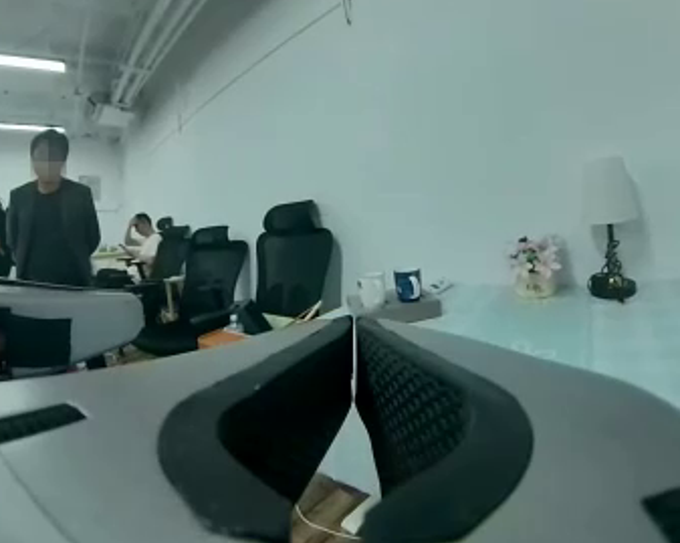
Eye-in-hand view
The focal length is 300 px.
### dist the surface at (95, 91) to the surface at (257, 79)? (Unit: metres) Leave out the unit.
3.28

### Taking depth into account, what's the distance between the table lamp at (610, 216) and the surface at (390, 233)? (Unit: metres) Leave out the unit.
0.80

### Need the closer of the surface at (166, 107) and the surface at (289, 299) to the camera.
surface at (289, 299)

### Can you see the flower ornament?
Yes

